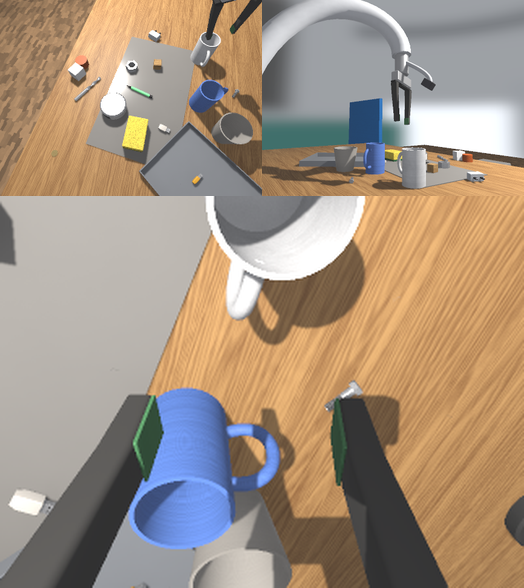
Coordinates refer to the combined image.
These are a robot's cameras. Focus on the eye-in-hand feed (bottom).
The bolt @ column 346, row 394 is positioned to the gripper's right.
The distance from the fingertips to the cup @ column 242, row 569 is 30 centimetres.
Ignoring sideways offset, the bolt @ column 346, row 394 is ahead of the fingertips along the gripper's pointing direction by 17 centimetres.
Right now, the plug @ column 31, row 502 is 30 centimetres from the gripper tips.
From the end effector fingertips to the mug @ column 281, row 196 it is 18 centimetres.
